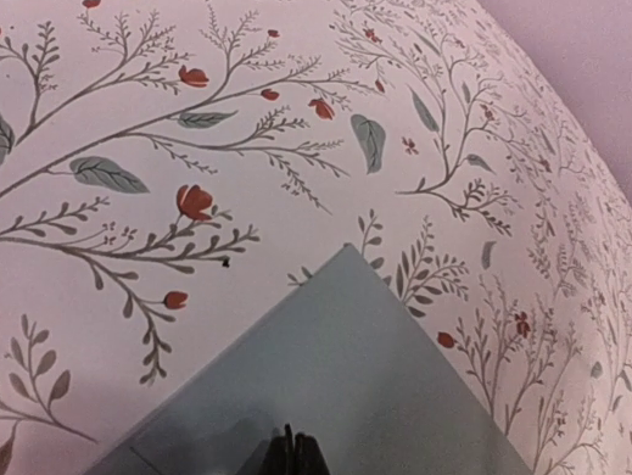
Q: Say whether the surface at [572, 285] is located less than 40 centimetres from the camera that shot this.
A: yep
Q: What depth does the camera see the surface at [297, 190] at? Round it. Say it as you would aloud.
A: fourteen centimetres
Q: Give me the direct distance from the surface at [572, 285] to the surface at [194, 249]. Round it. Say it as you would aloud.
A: twenty-four centimetres
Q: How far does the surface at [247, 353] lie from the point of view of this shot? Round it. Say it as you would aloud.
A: eleven centimetres
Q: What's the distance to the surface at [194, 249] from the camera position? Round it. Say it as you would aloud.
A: eleven centimetres
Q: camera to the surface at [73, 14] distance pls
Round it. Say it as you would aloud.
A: twelve centimetres
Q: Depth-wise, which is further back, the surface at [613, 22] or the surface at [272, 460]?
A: the surface at [613, 22]
